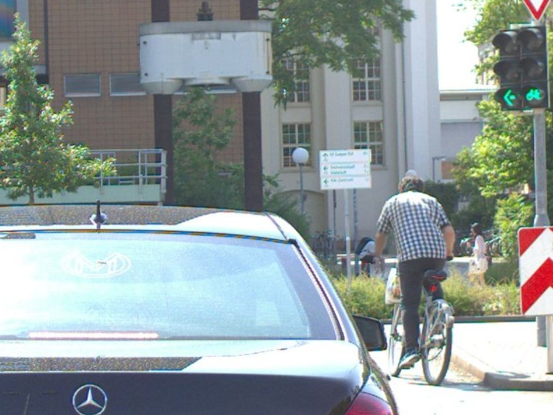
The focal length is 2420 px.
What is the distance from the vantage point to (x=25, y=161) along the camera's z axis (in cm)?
4898

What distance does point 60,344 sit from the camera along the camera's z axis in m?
6.34

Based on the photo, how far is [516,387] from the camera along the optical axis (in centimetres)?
2067

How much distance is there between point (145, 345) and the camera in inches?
255

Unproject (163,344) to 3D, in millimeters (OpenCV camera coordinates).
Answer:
(-300, 363, 6425)

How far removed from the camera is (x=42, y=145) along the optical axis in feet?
158

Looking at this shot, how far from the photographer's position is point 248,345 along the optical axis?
6.50 m

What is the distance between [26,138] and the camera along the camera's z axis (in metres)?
48.0

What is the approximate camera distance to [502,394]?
66.2 feet

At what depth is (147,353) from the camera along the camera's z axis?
640cm
